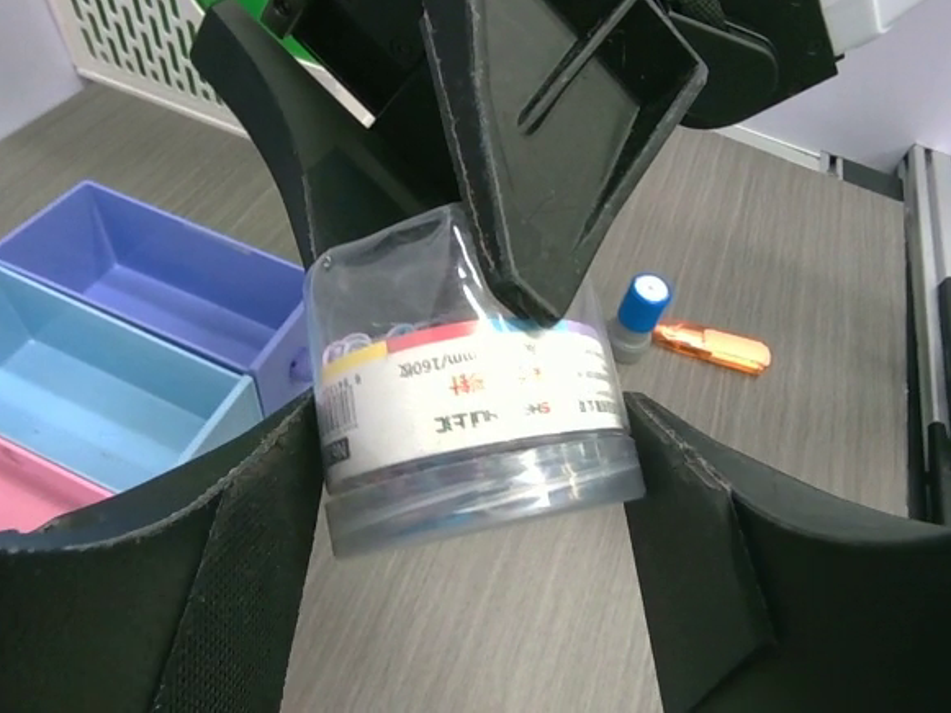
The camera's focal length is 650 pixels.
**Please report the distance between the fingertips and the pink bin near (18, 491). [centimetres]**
approx. 31.3 cm

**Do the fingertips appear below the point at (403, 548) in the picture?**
no

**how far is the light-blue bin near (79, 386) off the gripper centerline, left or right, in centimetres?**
23.7 cm left

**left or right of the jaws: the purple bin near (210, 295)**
left

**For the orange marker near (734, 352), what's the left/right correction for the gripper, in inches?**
6.8 in right

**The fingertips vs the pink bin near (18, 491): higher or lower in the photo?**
higher

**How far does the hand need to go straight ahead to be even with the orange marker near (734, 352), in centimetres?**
approx. 19.0 cm

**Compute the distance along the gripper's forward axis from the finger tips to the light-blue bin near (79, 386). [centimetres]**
approx. 12.9 cm

